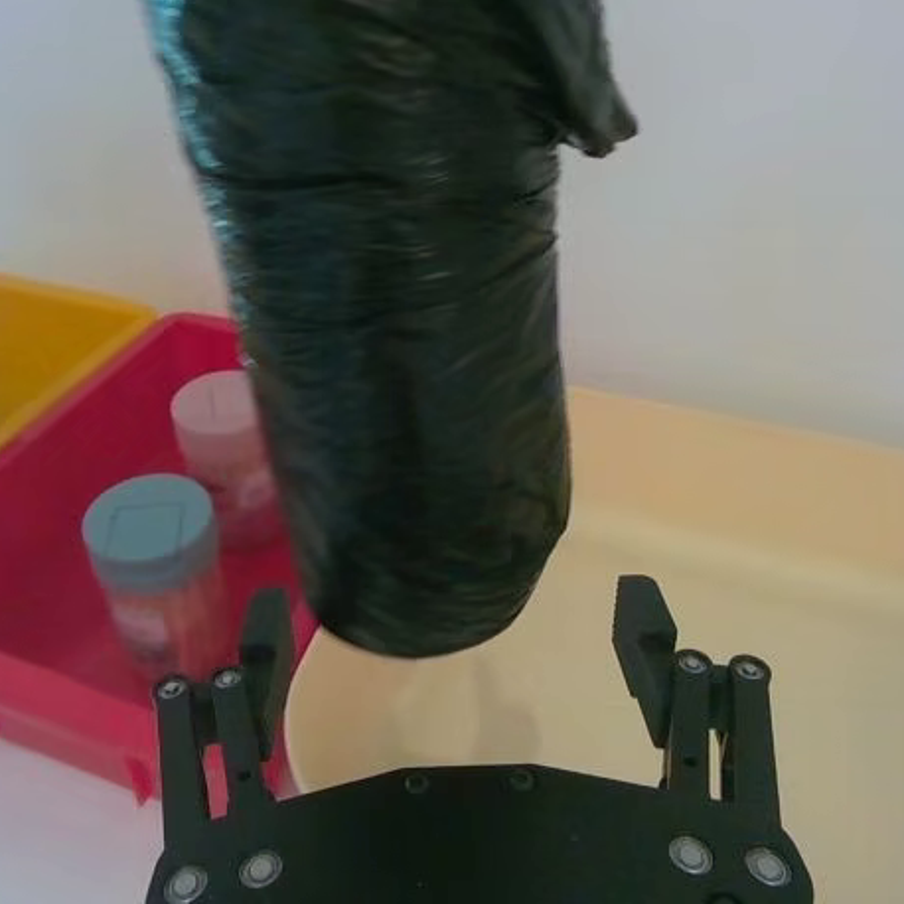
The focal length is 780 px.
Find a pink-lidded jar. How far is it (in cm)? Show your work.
Location: (212, 409)
Endpoints: (205, 376), (246, 547)
Size in pixels = sqrt((246 - 205)^2 + (547 - 376)^2) = 176 px
Actual size: about 8.6 cm
Depth = focal length * actual size / size in pixels = 780 * 8.6 / 176 = 38.1 cm
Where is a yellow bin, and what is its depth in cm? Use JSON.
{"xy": [28, 340], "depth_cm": 48.3}
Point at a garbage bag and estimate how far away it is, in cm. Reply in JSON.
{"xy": [379, 105], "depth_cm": 8.1}
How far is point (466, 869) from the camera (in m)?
0.100
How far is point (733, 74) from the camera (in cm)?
34.2
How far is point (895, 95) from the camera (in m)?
0.324
